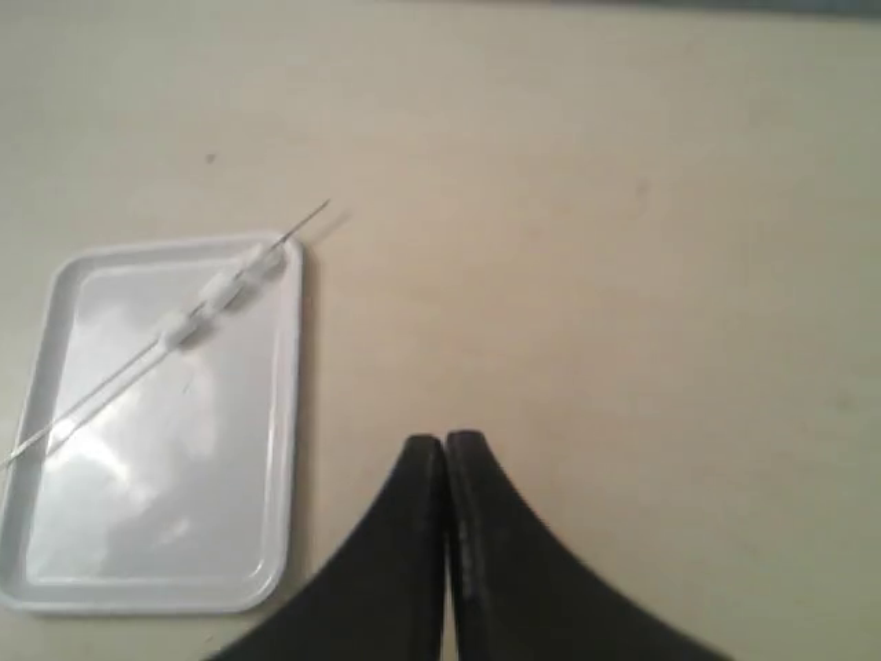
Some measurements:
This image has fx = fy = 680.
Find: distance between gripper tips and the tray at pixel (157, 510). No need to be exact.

~15 in

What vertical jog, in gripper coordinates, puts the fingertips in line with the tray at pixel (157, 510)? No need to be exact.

down 8 in

